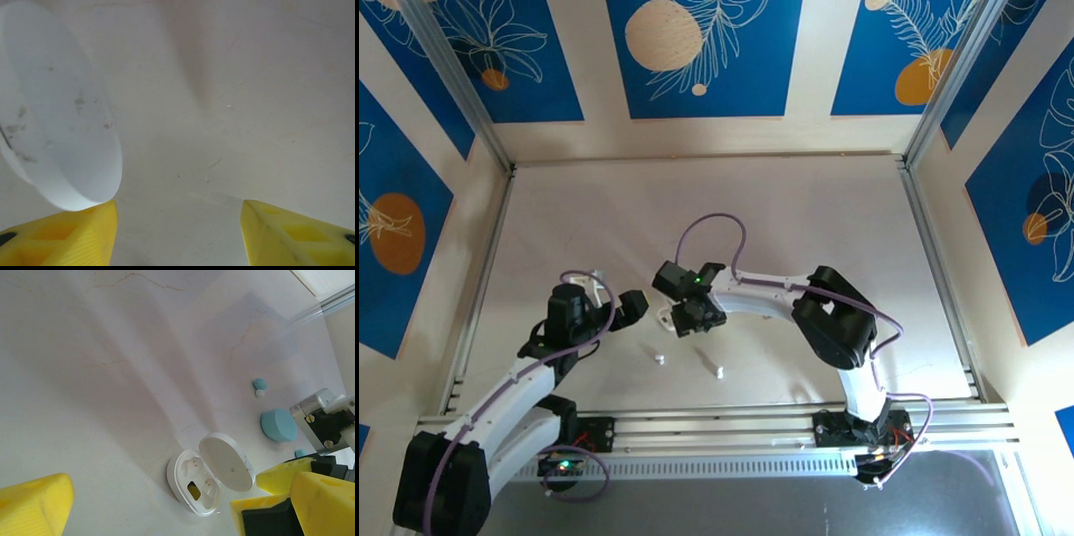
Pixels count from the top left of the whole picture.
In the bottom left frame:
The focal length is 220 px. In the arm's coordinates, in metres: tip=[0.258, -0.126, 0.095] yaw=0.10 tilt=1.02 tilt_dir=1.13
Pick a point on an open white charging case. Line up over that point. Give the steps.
Open white charging case: at (192, 487)
Going straight down, the gripper lands at: (105, 485)
Offset right in the image ≈ 0.068 m
Offset up in the image ≈ -0.001 m
Image right, in the arm's axes = (cos(yaw), sin(yaw)) = (cos(0.10), sin(0.10)) = (0.995, 0.100)
Image up, in the arm's axes = (-sin(yaw), cos(yaw)) = (-0.100, 0.995)
Move = offset right · image right + offset up · image up = 0.068 · (0.995, 0.100) + (-0.001) · (-0.100, 0.995) = (0.068, 0.006) m
Target = tip + move = (0.258, -0.126) + (0.068, 0.006) = (0.326, -0.120) m
Length of the move = √(0.068² + 0.006²) = 0.068 m
Lined up before the move (within 0.02 m)? 0.068 ≥ 0.02, so no
